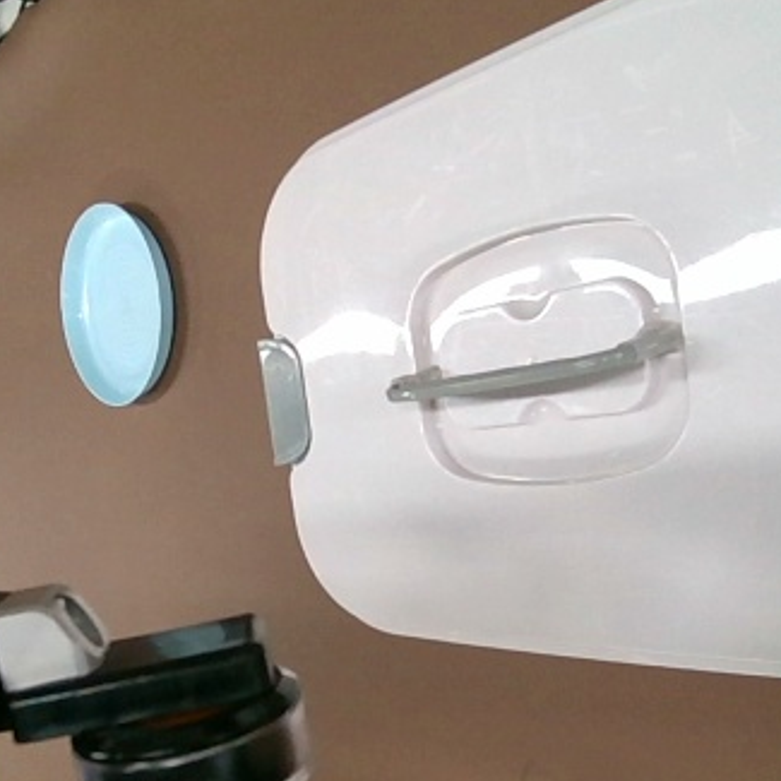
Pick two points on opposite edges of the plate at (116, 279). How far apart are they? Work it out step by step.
Actual span ≈ 18.5 cm
Edges: (117, 205), (117, 404)
Span in the image = 404 − 205 = 199 px
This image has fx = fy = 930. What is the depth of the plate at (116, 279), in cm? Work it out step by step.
Depth = focal length × actual span / span in the image = 930 × 18.5 / 199 = 86.5 cm
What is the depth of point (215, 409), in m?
0.800
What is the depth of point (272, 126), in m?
0.689
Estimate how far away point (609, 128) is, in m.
0.327
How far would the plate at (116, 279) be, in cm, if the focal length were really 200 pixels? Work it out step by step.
Depth = focal length × actual span / span in the image = 200 × 18.5 / 199 = 18.6 cm
